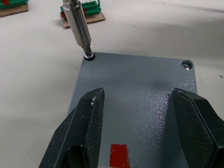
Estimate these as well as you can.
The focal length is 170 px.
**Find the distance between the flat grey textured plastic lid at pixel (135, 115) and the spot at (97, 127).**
Taking depth into account, the flat grey textured plastic lid at pixel (135, 115) and the spot at (97, 127) are 26 mm apart.

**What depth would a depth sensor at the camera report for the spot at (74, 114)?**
The spot at (74, 114) appears at a camera distance of 69 mm.

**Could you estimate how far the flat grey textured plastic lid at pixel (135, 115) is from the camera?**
From where the picture was taken, the flat grey textured plastic lid at pixel (135, 115) is about 94 mm away.

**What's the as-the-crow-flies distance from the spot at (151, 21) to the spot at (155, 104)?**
From the spot at (151, 21) to the spot at (155, 104) it is 152 mm.

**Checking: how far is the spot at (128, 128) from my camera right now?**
From the lens, the spot at (128, 128) is about 91 mm away.

